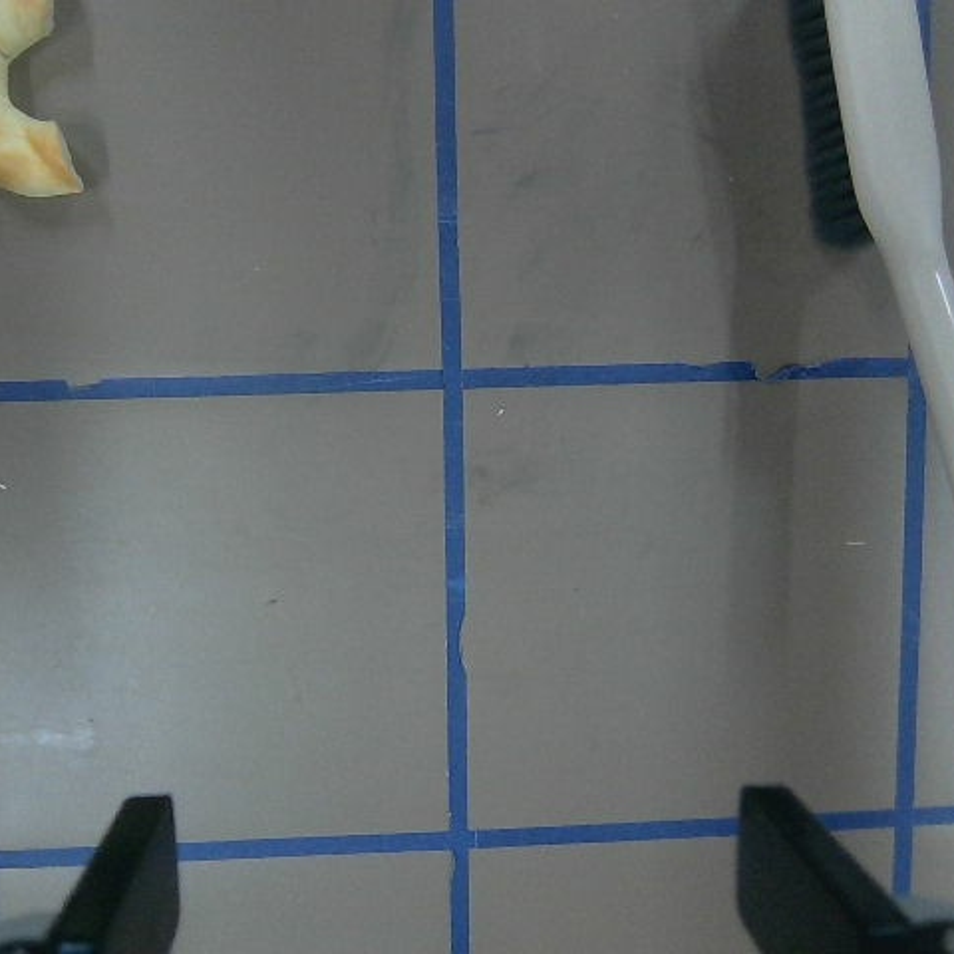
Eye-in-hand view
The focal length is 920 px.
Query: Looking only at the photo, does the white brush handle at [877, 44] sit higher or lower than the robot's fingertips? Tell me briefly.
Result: The white brush handle at [877, 44] is higher in the photo.
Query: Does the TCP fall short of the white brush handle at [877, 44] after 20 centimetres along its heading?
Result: Yes.
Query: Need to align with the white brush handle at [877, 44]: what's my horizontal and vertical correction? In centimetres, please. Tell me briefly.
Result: About 20.7 centimetres to the right and 22.7 centimetres up.
